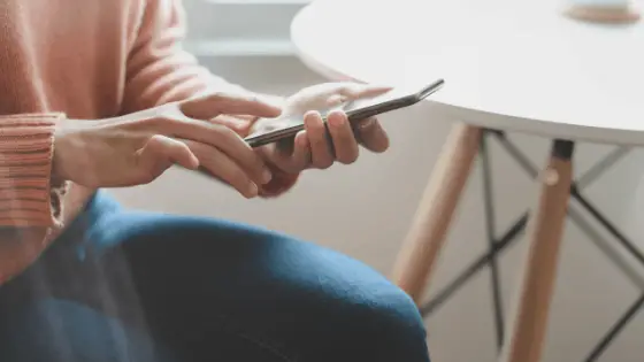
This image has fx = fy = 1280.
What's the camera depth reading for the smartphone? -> ~0.925 meters
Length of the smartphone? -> ~0.145 meters
